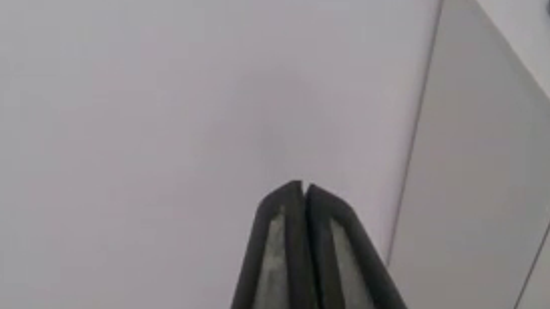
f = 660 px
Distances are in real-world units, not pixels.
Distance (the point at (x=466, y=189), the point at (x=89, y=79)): 410mm
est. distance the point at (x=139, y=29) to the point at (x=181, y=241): 290mm
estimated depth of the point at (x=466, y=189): 622mm
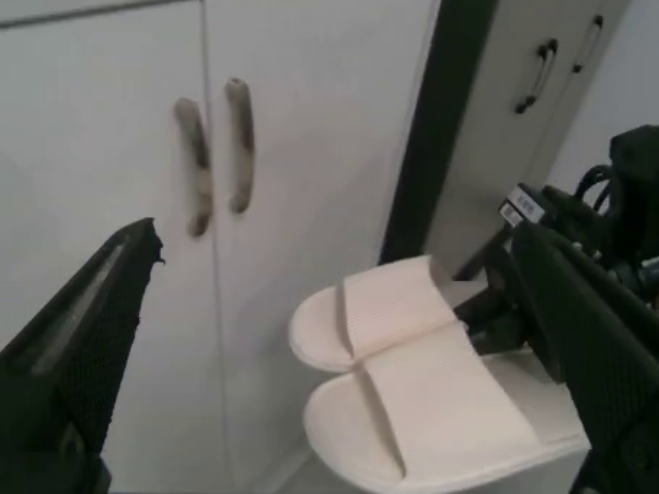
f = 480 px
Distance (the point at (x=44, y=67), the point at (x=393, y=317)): 244mm
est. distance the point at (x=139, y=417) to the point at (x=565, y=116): 1201mm
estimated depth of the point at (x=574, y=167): 1284mm
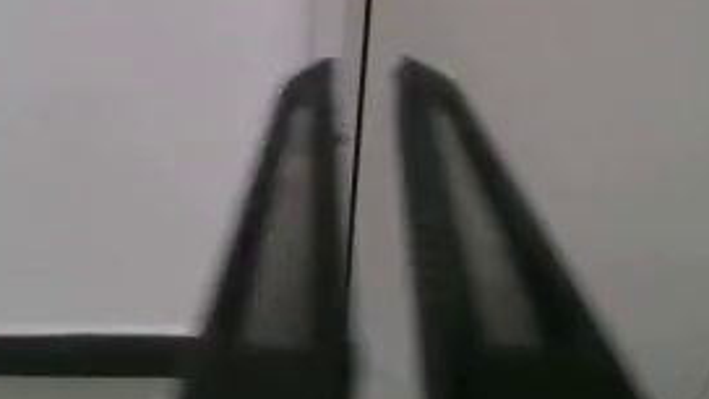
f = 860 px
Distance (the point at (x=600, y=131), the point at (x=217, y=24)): 391mm
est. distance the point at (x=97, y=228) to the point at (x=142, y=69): 214mm
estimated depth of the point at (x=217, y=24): 748mm
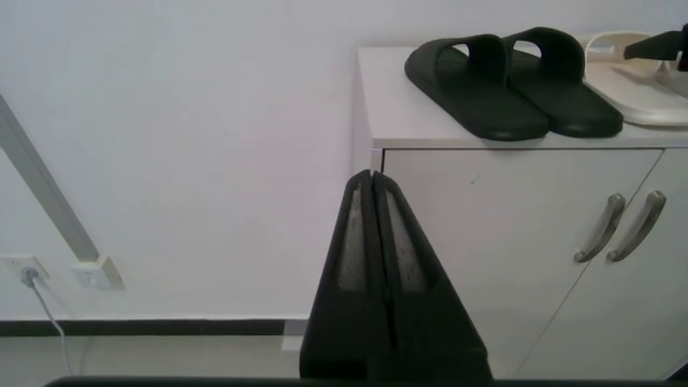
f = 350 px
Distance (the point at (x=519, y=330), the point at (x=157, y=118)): 713mm
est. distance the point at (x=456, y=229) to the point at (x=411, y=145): 130mm
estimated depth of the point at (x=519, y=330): 542mm
